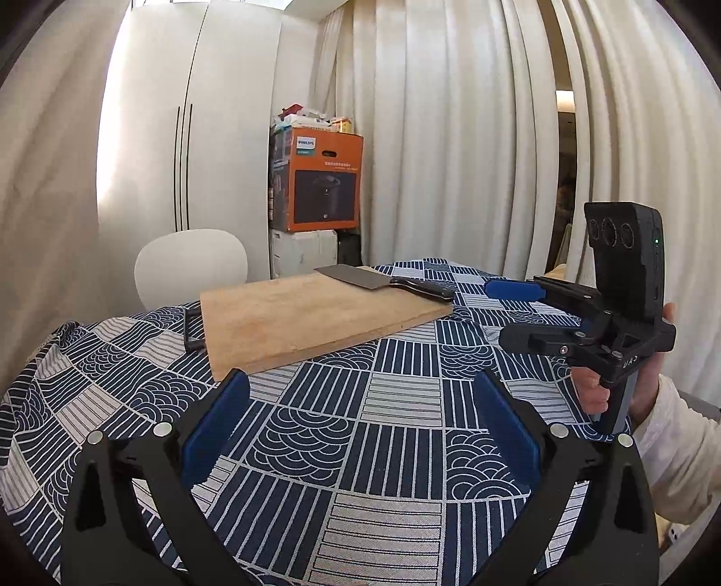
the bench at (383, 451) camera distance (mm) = 183
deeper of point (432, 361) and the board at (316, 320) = board at (316, 320)
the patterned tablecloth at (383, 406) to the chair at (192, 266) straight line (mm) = 760
